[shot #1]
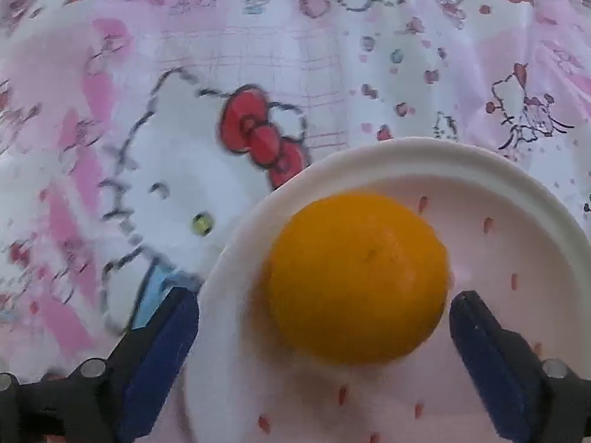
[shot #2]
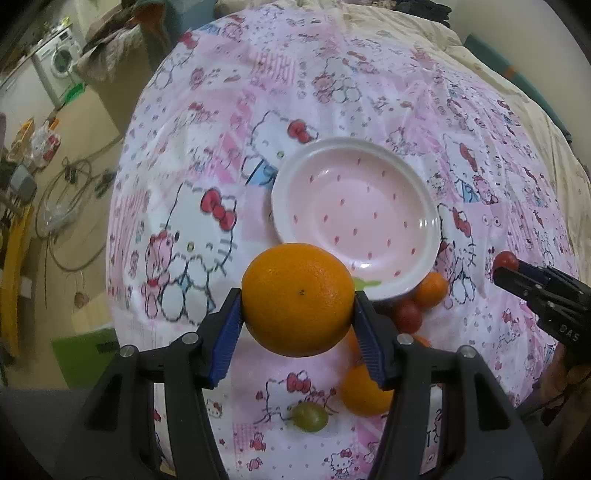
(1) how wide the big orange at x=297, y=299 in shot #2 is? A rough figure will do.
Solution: 5 cm
